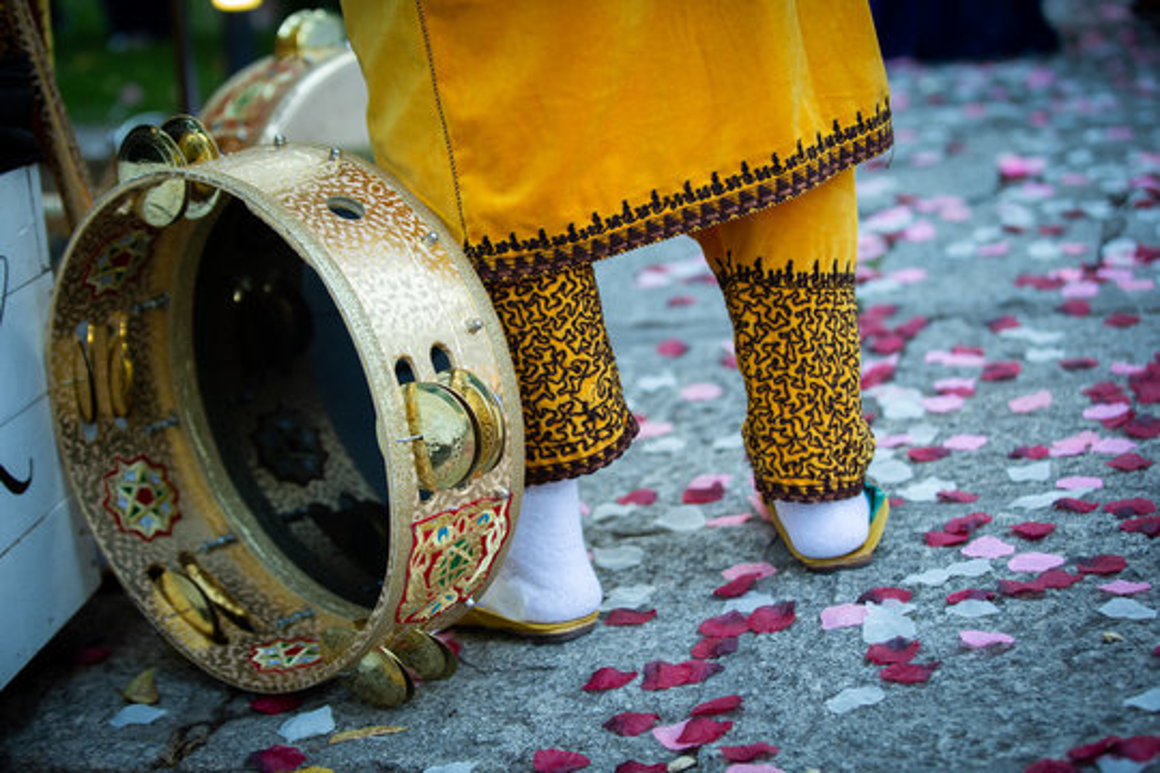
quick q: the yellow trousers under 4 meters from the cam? yes
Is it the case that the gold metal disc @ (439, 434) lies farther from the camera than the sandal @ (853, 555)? no
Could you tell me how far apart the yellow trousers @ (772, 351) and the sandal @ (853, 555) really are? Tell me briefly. It comes to 0.21 meters.
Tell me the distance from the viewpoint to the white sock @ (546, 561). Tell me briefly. Roughly 1.55 meters.
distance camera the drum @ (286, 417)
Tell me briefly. I'd estimate 1.73 meters.
